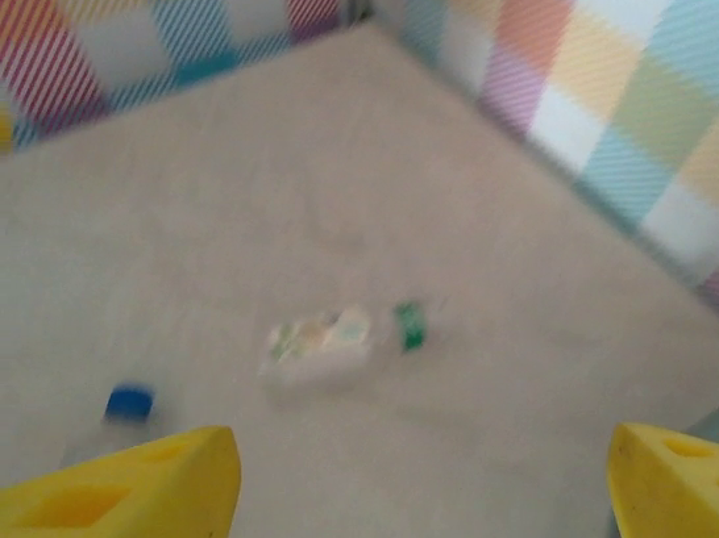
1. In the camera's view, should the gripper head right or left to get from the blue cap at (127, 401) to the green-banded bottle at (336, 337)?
right
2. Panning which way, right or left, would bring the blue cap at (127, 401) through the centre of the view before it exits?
left
